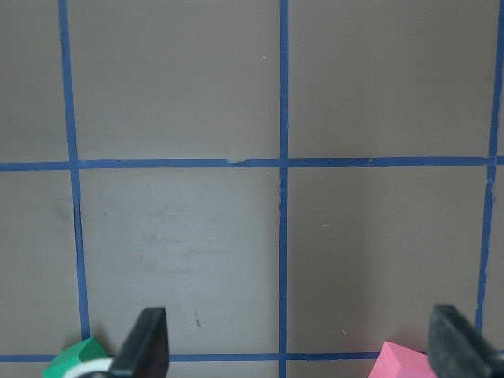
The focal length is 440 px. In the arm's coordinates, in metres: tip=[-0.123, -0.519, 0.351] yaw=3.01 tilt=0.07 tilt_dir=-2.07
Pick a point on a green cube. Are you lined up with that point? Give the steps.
Green cube: at (89, 350)
Spot straight below the gripper: (275, 201)
Offset right in the image ~ -0.218 m
Offset up in the image ~ -0.168 m
Image right, in the arm's axes = (cos(yaw), sin(yaw)) = (cos(3.01), sin(3.01)) = (-0.991, 0.131)
Image up, in the arm's axes = (-sin(yaw), cos(yaw)) = (-0.131, -0.991)
Move = offset right * image right + offset up * image up = -0.218 * (-0.991, 0.131) + (-0.168) * (-0.131, -0.991) = (0.238, 0.138) m
New position = tip + move = (-0.123, -0.519) + (0.238, 0.138) = (0.115, -0.381) m
Distance to move = sqrt(0.238**2 + 0.138**2) = 0.275 m
Lined up (within 0.02 m)? 0.275 >= 0.02, so no
